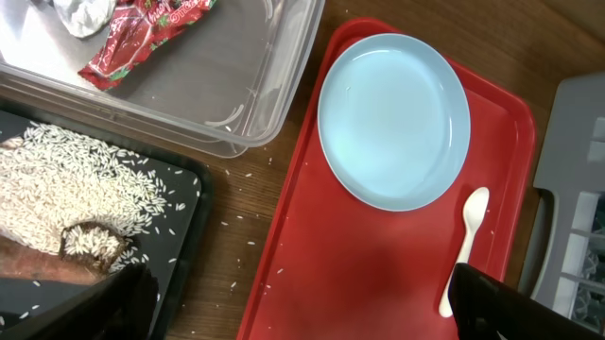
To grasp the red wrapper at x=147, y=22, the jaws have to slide left.
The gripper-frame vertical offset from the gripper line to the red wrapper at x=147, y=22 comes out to 0.072 m up.
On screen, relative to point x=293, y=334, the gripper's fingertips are higher.
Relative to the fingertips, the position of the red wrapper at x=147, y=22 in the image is higher.
